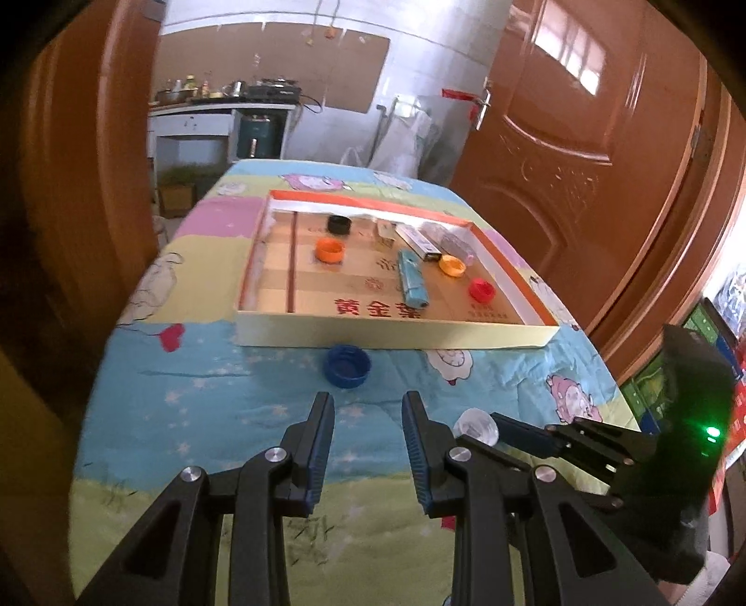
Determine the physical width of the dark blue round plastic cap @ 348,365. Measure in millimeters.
About 32 mm
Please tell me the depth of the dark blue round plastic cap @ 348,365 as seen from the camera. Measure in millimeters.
About 191 mm
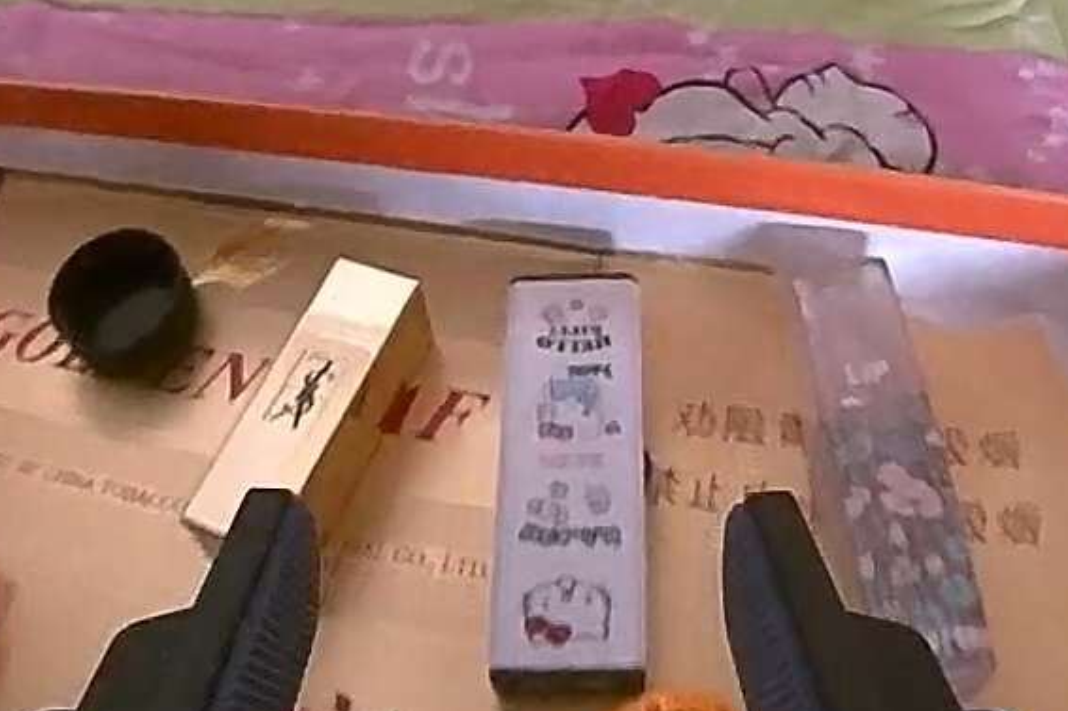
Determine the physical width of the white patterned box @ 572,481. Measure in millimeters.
About 25 mm
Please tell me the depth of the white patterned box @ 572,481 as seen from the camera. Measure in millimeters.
About 191 mm
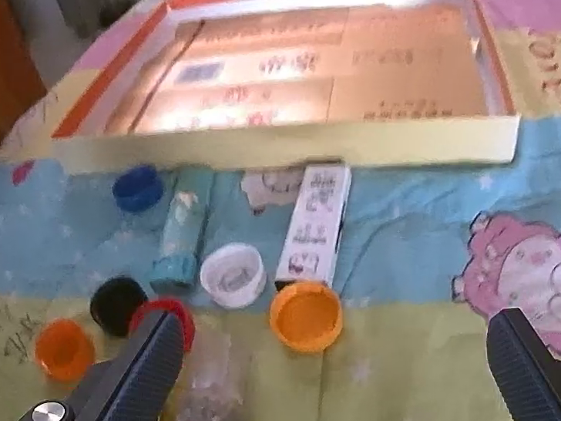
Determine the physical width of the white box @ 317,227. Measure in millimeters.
About 26 mm
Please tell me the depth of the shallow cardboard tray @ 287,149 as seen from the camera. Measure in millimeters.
About 266 mm
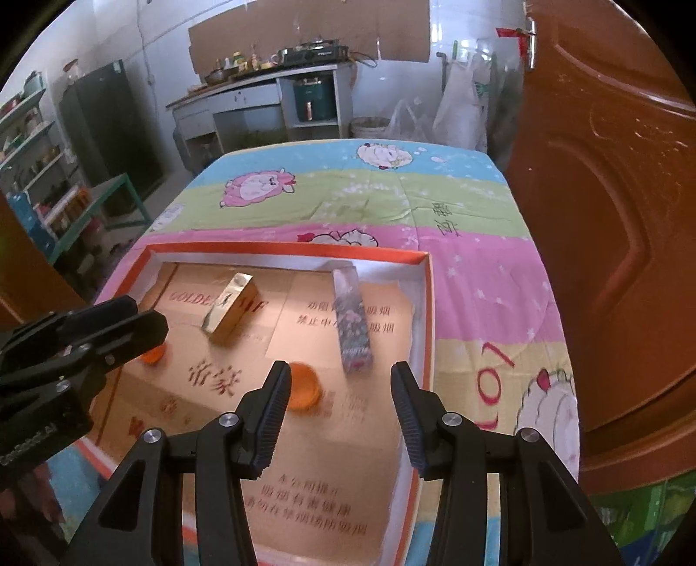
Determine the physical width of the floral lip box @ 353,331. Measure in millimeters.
About 20 mm
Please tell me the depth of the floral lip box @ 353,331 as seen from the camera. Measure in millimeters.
About 172 mm
